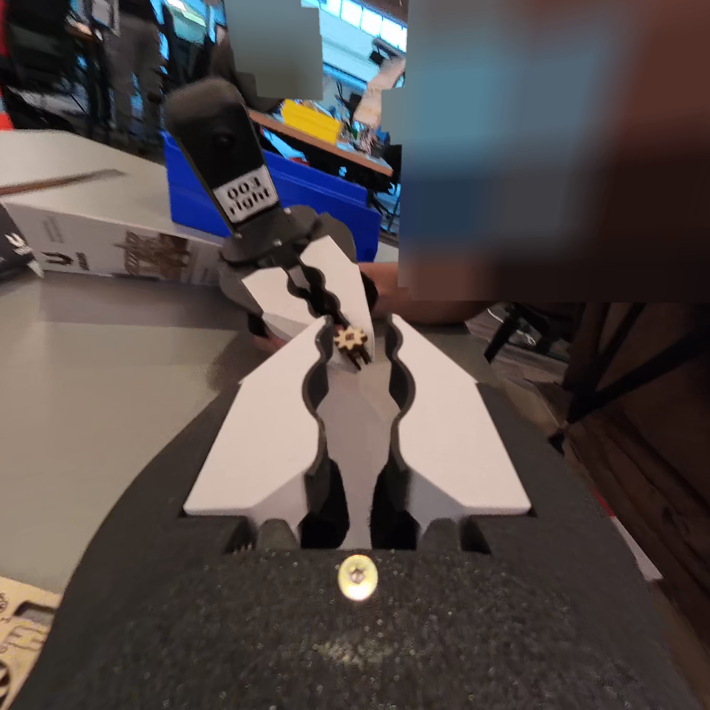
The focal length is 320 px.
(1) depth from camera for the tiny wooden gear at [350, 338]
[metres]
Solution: 0.15 m.
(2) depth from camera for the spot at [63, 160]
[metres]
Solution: 0.51 m.
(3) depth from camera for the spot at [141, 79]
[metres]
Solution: 2.73 m.
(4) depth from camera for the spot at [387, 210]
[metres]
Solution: 4.60 m.
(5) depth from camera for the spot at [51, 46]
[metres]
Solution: 1.98 m.
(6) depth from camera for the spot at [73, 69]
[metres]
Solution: 2.17 m.
